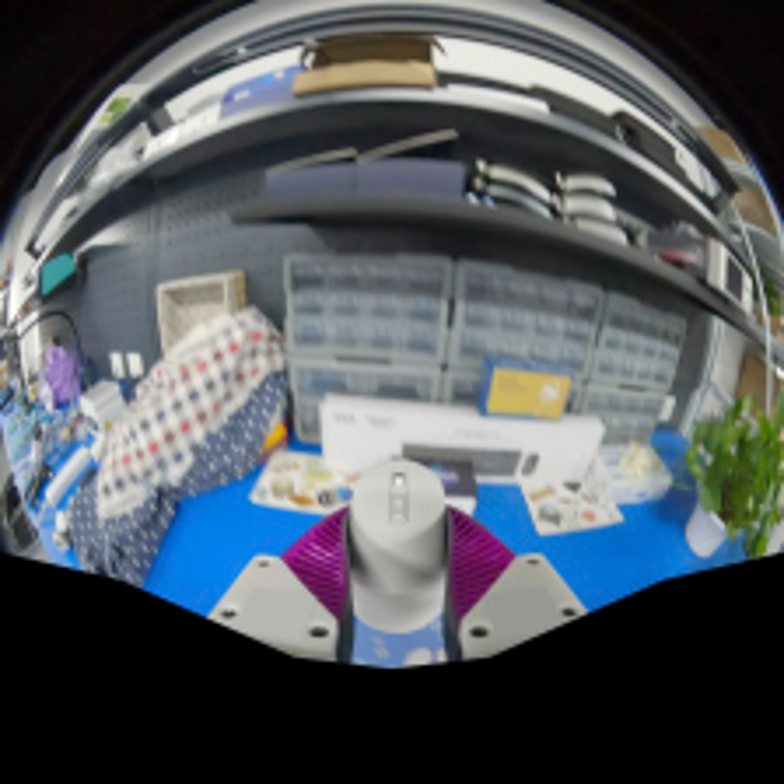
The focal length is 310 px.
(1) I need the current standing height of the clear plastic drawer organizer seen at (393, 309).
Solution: It's 14.6 inches tall.
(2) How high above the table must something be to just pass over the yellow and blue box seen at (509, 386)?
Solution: It reaches 9.1 inches.
